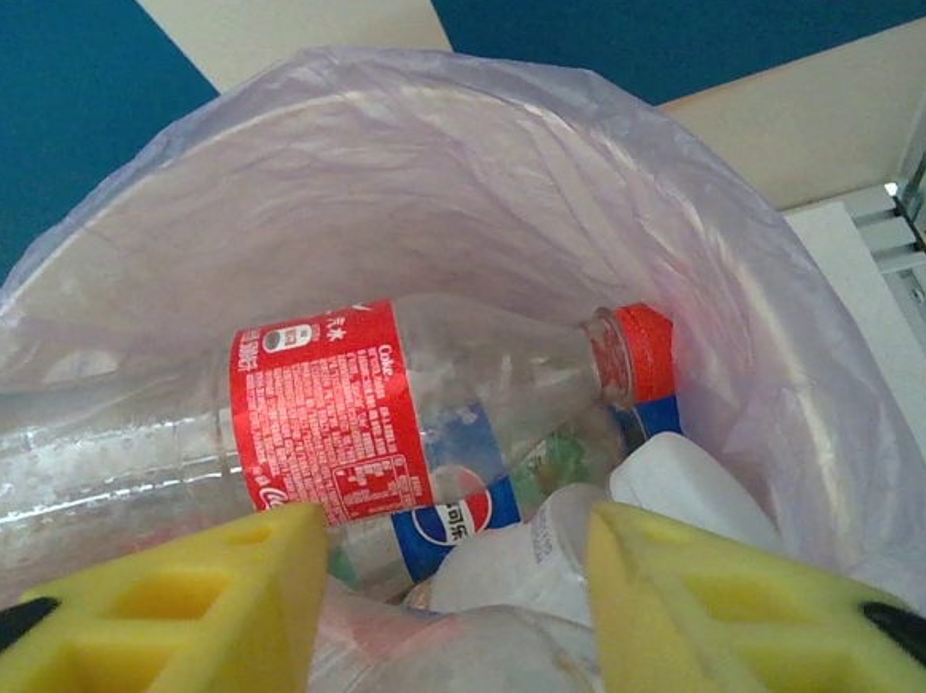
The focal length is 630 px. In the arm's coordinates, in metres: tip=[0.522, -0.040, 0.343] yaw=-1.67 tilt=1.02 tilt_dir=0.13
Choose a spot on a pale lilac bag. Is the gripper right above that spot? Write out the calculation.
Pale lilac bag: pixel (466, 169)
Spot straight below the gripper: (554, 584)
Gap right in the image ≈ -0.015 m
Gap up in the image ≈ 0.121 m
Image right, in the arm's axes = (cos(yaw), sin(yaw)) = (cos(-1.67), sin(-1.67)) = (-0.099, -0.995)
Image up, in the arm's axes = (-sin(yaw), cos(yaw)) = (0.995, -0.099)
Move = gap right × image right + gap up × image up = -0.015 × (-0.099, -0.995) + 0.121 × (0.995, -0.099) = (0.122, 0.003) m
Goal = tip + move = (0.522, -0.040) + (0.122, 0.003) = (0.644, -0.037) m
Distance to move = √(0.122² + 0.003²) = 0.122 m
Lined up (within 0.02 m)? 0.122 ≥ 0.02, so no
